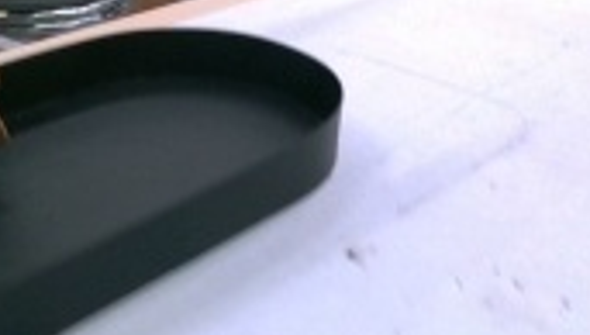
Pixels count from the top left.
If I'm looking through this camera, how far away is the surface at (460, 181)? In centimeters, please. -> Maybe 34.6 cm.
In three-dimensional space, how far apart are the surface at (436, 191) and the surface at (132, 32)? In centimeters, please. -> Roughly 18.3 cm in a straight line.
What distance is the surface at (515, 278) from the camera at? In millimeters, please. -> Approximately 286 mm.
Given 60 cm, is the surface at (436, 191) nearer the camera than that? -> Yes
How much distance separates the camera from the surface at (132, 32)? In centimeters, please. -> 40.1 cm.
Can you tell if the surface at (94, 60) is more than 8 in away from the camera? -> Yes
